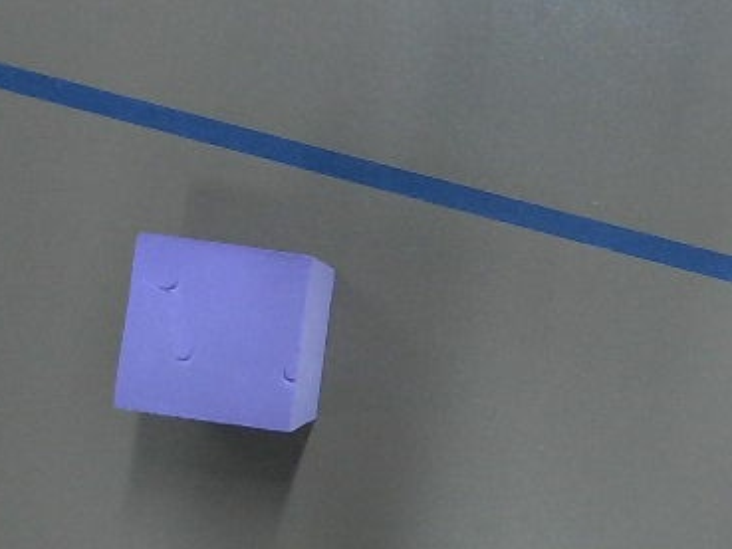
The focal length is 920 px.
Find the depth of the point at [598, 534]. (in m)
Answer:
0.354
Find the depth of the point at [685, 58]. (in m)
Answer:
0.364
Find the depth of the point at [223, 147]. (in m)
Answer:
0.377
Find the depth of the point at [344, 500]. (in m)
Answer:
0.363
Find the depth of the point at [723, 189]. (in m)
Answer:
0.359
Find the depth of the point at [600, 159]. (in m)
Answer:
0.364
